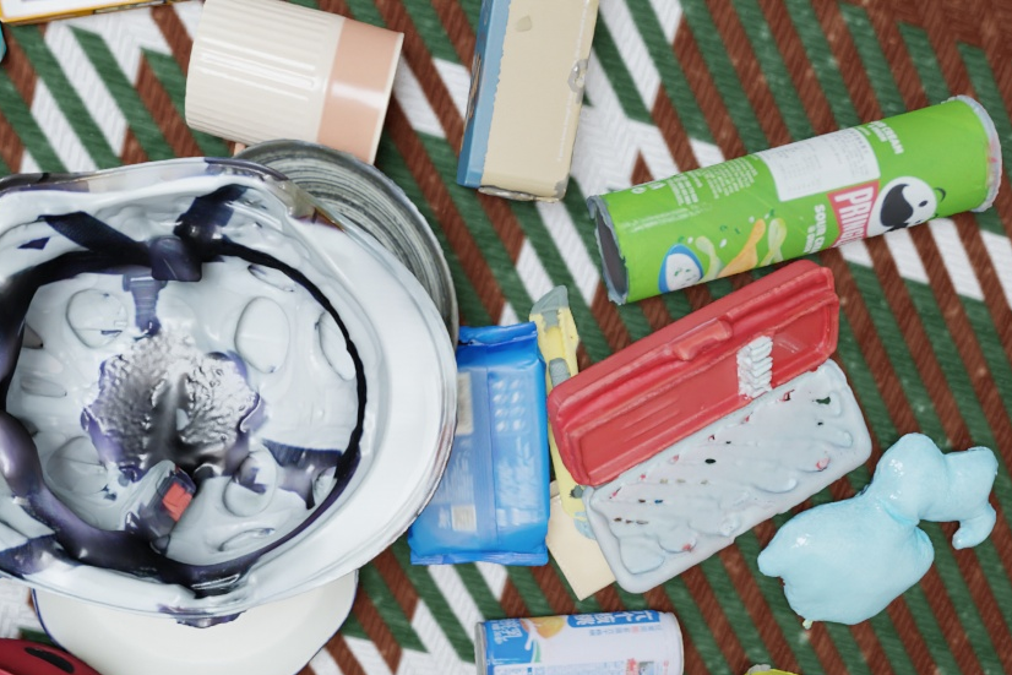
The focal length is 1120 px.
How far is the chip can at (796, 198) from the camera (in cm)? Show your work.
Edges: (598, 251), (1000, 146)
True size across the line of sight ≈ 25.2 cm
Size in the image = √((1000 - 598)² + (251 - 146)²) = 415 px
Distance = focal length · true size / size in the image = 1120 · 25.2 / 415 = 68.0 cm
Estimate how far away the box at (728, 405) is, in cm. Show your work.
Edges: (558, 458), (838, 319)
True size across the line of sight ≈ 19.8 cm
Size in the image = √((838 - 558)² + (458 - 319)²) = 313 px
Distance = focal length · true size / size in the image = 1120 · 19.8 / 313 = 70.8 cm
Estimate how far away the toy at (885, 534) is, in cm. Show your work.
Edges: (788, 602), (992, 451)
True size across the line of sight ≈ 17.2 cm
Size in the image = √((992 - 788)² + (602 - 451)²) = 254 px
Distance = focal length · true size / size in the image = 1120 · 17.2 / 254 = 75.8 cm
